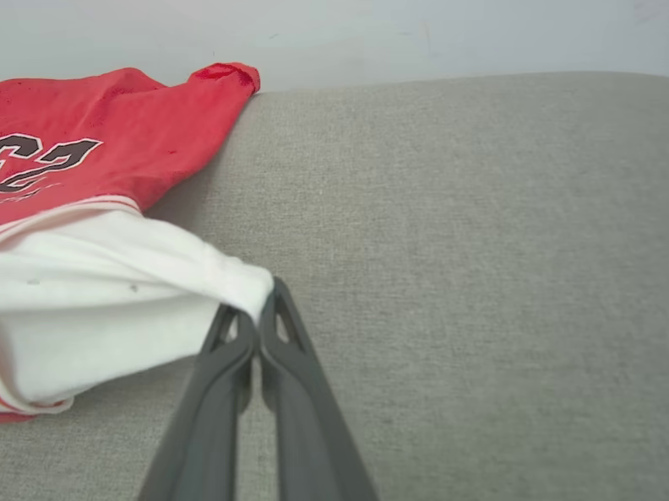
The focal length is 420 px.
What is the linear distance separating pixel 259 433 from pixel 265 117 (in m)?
0.23

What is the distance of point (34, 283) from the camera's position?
0.11 m

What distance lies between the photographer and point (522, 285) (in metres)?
0.21

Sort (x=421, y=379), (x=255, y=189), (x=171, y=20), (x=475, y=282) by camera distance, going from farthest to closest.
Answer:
1. (x=171, y=20)
2. (x=255, y=189)
3. (x=475, y=282)
4. (x=421, y=379)

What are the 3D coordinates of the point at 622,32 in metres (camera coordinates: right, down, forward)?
(0.294, -0.225, 0.477)

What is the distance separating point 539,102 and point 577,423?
231mm

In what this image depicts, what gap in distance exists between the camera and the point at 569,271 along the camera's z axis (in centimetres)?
21.8

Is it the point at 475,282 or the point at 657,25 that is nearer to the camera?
the point at 475,282

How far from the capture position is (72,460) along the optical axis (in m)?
0.15

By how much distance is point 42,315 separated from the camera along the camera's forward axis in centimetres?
11.4

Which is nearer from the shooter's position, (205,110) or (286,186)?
(286,186)

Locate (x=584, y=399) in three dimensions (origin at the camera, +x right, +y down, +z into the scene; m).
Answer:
(0.098, 0.059, 0.178)

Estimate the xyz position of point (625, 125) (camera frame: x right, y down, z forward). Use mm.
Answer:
(187, -81, 302)

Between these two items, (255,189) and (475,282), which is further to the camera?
(255,189)

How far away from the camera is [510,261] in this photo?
21.9cm

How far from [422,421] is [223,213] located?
14.9 cm

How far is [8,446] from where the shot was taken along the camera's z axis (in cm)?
14.7

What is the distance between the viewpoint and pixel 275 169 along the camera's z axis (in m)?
0.26

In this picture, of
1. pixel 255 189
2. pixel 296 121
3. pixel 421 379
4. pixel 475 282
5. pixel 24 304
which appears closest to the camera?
pixel 24 304

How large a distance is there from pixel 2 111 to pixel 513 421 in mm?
406

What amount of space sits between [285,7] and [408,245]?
1.106 feet

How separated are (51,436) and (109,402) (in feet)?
0.09

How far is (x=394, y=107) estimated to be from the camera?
318 millimetres
